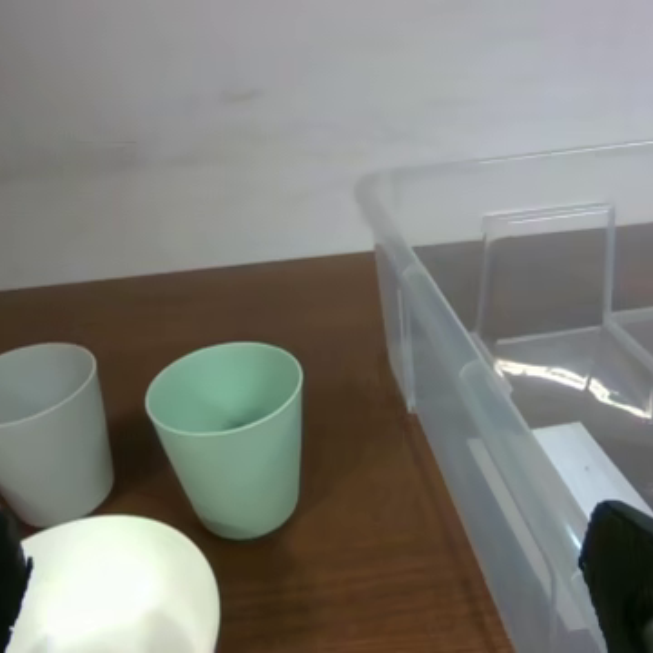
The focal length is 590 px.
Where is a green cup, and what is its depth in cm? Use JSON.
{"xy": [225, 392], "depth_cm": 33.5}
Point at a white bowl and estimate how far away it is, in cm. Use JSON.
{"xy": [120, 592], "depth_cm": 27.1}
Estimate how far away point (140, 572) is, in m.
0.269
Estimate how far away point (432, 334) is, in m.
0.228
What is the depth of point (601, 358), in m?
0.418
